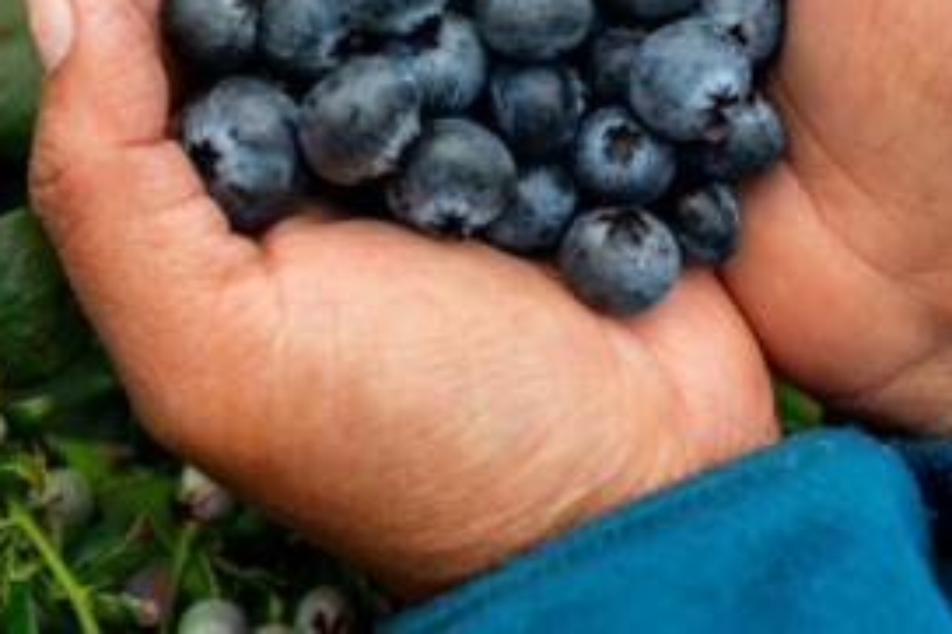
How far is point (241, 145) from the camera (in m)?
0.320
